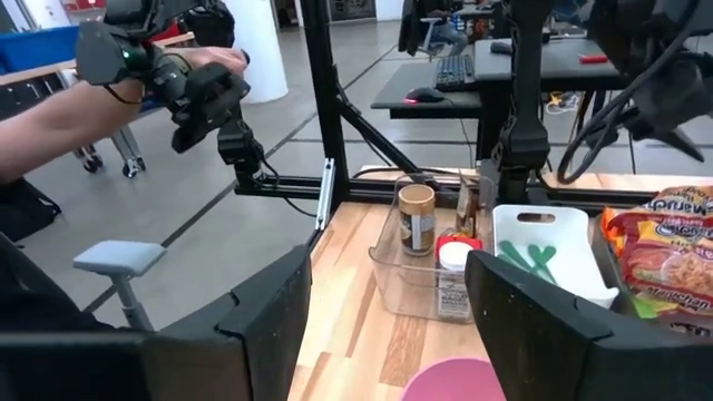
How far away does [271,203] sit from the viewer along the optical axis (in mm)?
2645

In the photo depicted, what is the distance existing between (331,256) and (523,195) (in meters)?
0.389

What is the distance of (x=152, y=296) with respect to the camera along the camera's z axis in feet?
6.374

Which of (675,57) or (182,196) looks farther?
(182,196)

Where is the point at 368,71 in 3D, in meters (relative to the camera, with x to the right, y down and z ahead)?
(0.155, -1.749, 4.804)

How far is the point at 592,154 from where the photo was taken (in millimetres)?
435

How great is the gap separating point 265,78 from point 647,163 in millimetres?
3944

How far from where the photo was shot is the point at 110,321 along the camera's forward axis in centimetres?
179.2

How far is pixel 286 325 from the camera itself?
0.080 meters

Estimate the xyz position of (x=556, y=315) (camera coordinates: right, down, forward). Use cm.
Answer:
(3.6, 2.0, 6.6)

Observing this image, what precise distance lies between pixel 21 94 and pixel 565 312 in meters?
4.442

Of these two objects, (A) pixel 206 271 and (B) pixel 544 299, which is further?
(A) pixel 206 271

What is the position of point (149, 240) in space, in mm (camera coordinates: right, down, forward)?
(-1369, 242, 2387)

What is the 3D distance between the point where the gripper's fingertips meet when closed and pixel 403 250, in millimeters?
541

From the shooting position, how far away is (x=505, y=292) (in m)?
0.082

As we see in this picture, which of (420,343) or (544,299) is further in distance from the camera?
(420,343)

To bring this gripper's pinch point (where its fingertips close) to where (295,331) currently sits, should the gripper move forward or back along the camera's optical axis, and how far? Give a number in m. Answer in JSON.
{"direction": "back", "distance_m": 0.021}

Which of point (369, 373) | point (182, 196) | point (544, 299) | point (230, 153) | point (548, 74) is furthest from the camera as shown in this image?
point (182, 196)

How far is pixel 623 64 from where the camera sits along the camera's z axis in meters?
0.369

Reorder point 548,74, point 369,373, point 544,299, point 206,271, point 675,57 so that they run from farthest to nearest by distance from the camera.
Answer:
point 206,271 → point 548,74 → point 369,373 → point 675,57 → point 544,299

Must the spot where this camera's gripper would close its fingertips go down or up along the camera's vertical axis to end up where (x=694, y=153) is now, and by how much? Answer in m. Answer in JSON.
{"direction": "up", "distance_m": 0.075}

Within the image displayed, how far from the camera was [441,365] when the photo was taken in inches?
15.07

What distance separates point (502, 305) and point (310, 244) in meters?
0.634

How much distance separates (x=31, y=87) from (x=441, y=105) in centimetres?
372.9

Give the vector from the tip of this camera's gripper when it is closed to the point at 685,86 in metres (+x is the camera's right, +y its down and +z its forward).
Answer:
(0.286, -0.124, 0.215)

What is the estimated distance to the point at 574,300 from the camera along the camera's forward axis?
0.235 ft

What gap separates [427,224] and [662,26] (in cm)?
37.9
